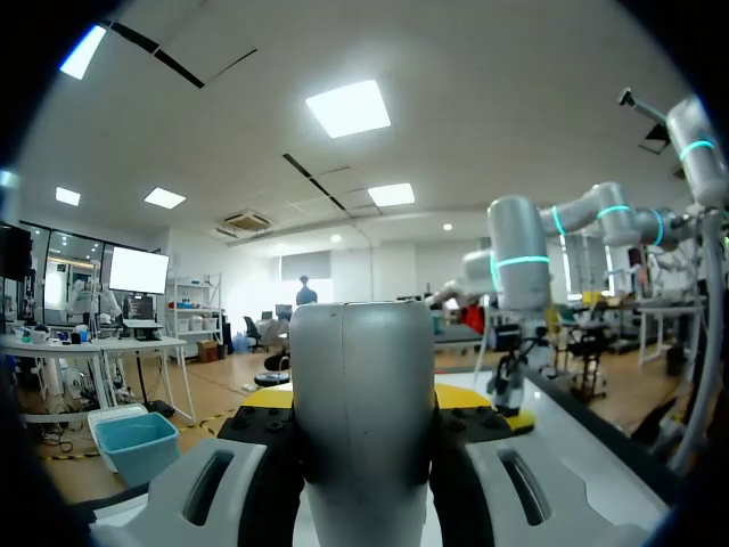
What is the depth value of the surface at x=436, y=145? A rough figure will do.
2.2 m.
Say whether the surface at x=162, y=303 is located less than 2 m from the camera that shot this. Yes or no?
No.
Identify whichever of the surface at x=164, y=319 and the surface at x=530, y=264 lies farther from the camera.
The surface at x=164, y=319.
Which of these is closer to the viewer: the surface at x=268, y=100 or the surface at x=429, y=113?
The surface at x=268, y=100.
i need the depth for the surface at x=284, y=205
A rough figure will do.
3.5 m.
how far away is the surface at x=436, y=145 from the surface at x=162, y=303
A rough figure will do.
5.1 m.
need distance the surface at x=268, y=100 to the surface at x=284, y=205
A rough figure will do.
2.2 m.
